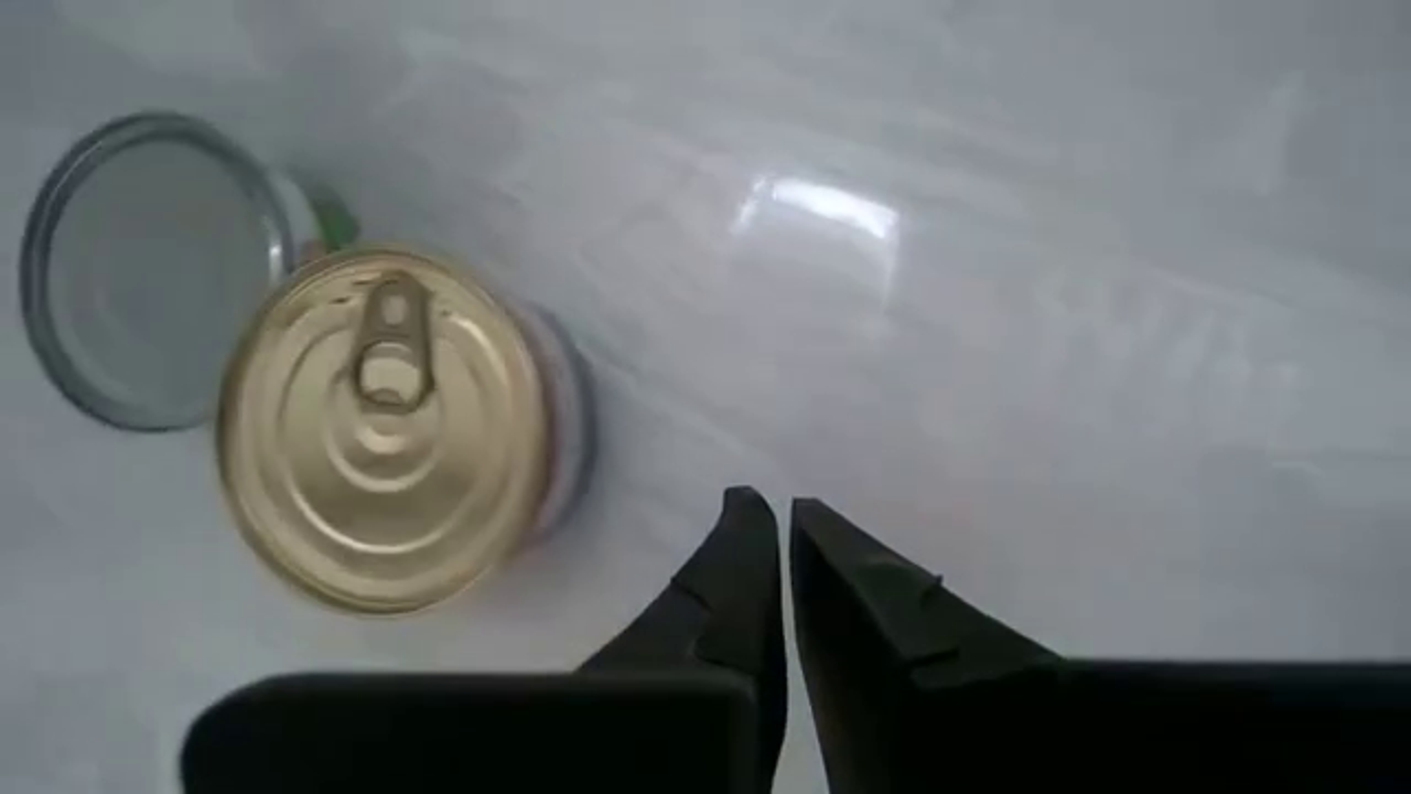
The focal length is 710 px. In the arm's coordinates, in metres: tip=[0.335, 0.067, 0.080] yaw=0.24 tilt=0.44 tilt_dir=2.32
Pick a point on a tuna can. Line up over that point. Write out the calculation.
Tuna can: at (404, 422)
Spot straight below the gripper: (825, 474)
Error right in the image ~ -0.096 m
Error up in the image ~ 0.014 m
Image right, in the arm's axes = (cos(yaw), sin(yaw)) = (cos(0.24), sin(0.24)) = (0.971, 0.238)
Image up, in the arm's axes = (-sin(yaw), cos(yaw)) = (-0.238, 0.971)
Move = error right * image right + error up * image up = -0.096 * (0.971, 0.238) + 0.014 * (-0.238, 0.971) = (-0.097, -0.009) m
Target = tip + move = (0.335, 0.067) + (-0.097, -0.009) = (0.238, 0.058) m
Length of the move = sqrt((-0.097)**2 + (-0.009)**2) = 0.097 m
Lined up before the move (within 0.02 m)? 0.097 >= 0.02, so no
